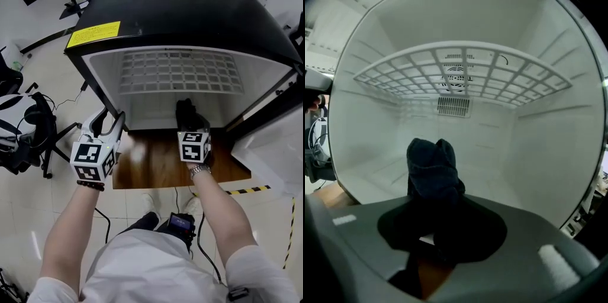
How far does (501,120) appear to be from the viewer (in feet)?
0.743

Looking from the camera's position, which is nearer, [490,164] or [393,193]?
[393,193]

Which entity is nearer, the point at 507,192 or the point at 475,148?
the point at 507,192

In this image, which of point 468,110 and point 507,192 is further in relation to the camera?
point 468,110

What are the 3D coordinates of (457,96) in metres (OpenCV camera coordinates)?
(0.006, -0.152, 0.226)

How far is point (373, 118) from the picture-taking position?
15.8 cm

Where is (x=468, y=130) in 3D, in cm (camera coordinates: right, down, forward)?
(3.4, -5.6, 24.5)

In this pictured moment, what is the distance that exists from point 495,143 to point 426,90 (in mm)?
230

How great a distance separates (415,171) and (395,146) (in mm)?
253

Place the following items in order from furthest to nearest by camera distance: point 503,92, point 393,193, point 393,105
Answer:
1. point 393,105
2. point 503,92
3. point 393,193

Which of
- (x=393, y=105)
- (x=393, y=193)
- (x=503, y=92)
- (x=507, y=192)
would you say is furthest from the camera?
(x=393, y=105)

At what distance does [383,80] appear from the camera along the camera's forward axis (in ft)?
0.387

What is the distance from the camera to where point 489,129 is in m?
0.236

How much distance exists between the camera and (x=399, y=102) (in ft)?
0.760

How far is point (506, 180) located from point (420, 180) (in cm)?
22.0

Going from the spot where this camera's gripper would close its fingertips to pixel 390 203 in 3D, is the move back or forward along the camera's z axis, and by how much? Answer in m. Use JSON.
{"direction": "back", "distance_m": 0.051}

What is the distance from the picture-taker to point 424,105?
0.787ft

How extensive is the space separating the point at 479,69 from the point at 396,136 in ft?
1.091

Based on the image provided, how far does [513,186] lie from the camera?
0.181m

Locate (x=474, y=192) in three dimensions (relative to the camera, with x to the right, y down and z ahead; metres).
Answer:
(0.041, 0.086, 0.181)

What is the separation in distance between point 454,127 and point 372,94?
23.1cm

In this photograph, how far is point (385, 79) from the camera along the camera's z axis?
118mm

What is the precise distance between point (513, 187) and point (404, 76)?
1.051 ft

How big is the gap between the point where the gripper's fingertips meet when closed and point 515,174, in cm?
17.2

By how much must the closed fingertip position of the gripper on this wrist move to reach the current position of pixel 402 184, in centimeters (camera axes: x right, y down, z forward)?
(-8.7, 1.8, 5.0)

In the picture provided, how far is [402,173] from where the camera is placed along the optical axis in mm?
187

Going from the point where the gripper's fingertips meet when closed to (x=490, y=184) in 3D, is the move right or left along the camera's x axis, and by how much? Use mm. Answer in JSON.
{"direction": "right", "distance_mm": 108}
